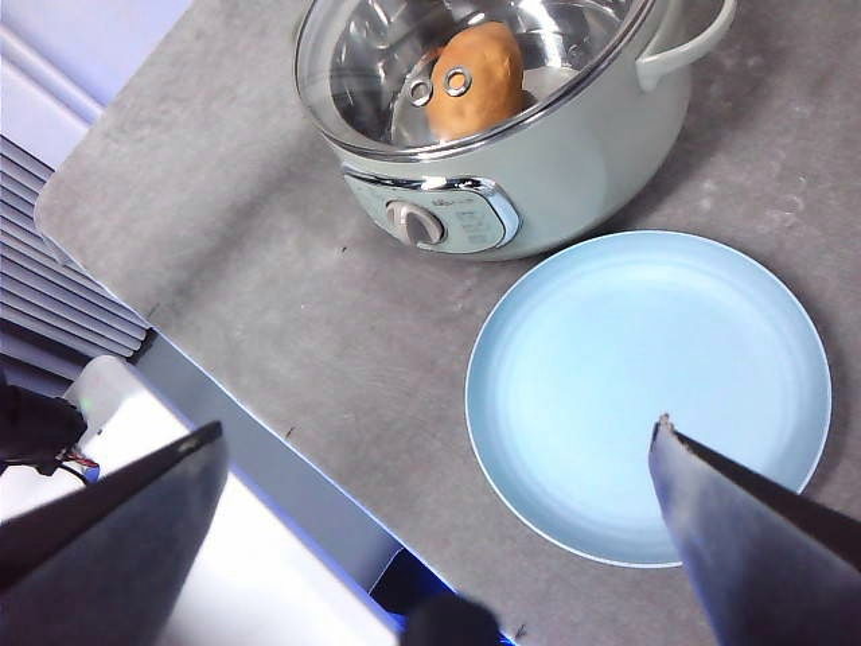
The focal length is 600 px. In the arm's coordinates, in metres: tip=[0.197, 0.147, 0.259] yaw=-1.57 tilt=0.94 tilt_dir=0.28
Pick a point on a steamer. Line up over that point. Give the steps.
Steamer: at (513, 163)
Where the gripper would land: (596, 577)
Gap right in the image ≈ -0.005 m
Gap up in the image ≈ 0.200 m
Image right, in the arm's axes = (cos(yaw), sin(yaw)) = (cos(-1.57), sin(-1.57)) = (0.001, -1.000)
Image up, in the arm's axes = (-sin(yaw), cos(yaw)) = (1.000, 0.001)
Move = gap right * image right + gap up * image up = -0.005 * (0.001, -1.000) + 0.200 * (1.000, 0.001) = (0.200, 0.005) m
Goal = tip + move = (0.197, 0.147) + (0.200, 0.005) = (0.397, 0.152) m
Distance to move = sqrt(0.200^2 + 0.005^2) = 0.200 m
Already lined up (within 0.02 m)? 0.200 >= 0.02, so no
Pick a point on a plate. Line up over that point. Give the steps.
Plate: at (646, 390)
Where the gripper would land: (596, 577)
Gap right in the image ≈ 0.044 m
Gap up in the image ≈ 0.101 m
Image right, in the arm's axes = (cos(yaw), sin(yaw)) = (cos(-1.57), sin(-1.57)) = (0.001, -1.000)
Image up, in the arm's axes = (-sin(yaw), cos(yaw)) = (1.000, 0.001)
Move = gap right * image right + gap up * image up = 0.044 * (0.001, -1.000) + 0.101 * (1.000, 0.001) = (0.101, -0.044) m
Goal = tip + move = (0.197, 0.147) + (0.101, -0.044) = (0.298, 0.103) m
Distance to move = sqrt(0.101^2 + (-0.044)^2) = 0.110 m
Already lined up (within 0.02 m)? 0.110 >= 0.02, so no
